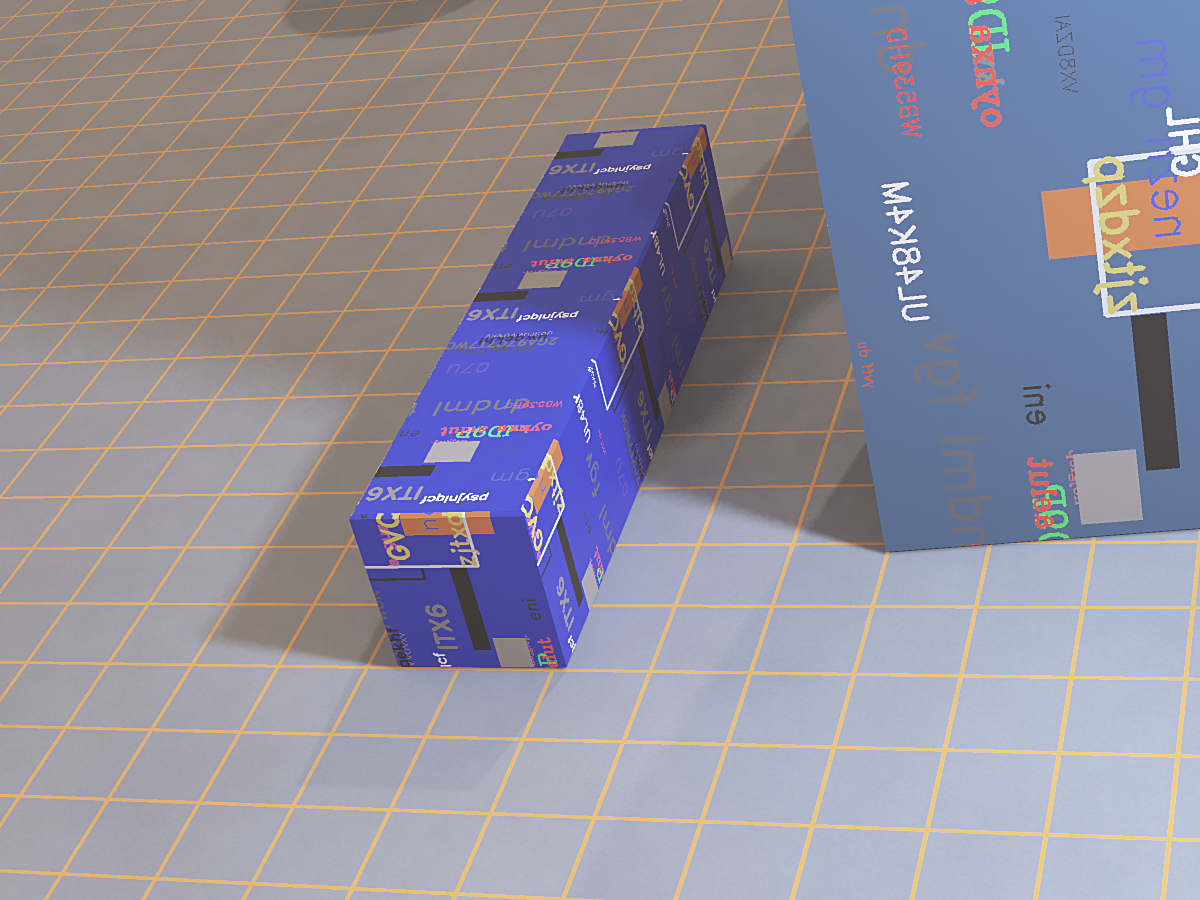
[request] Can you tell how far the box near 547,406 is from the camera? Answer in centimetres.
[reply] 49.5 cm
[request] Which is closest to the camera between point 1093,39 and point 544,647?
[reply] Point 1093,39
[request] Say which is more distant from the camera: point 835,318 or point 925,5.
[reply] Point 835,318
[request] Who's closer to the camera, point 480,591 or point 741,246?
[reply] Point 480,591
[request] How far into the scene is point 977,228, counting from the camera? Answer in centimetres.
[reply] 44.6 cm
